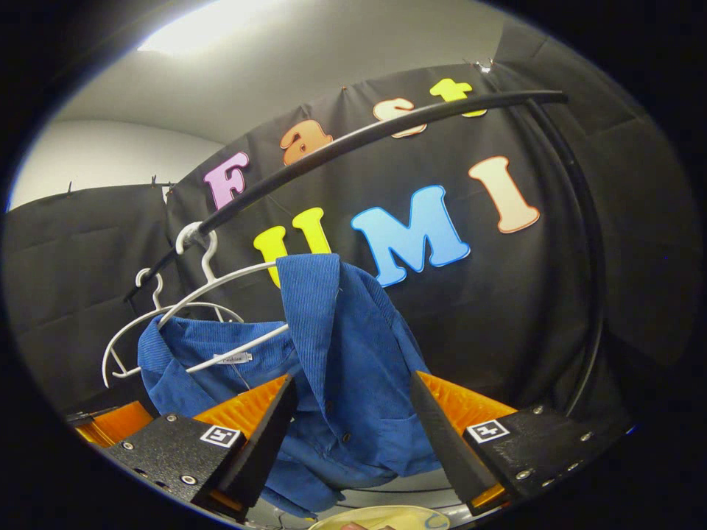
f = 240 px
- From where this photo was taken, how far away is the spot at (321,154)?
- 7.0 in
- Give me the range from the camera to the spot at (459,260).
- 28.3 in
- How far is the spot at (206,358) from where the picture was taken?
- 9.9 in
- Please tell me the depth of the spot at (337,122) as seen from the camera.
- 31.5 in
- What's the camera depth reading for the spot at (523,255)?
- 25.3 in
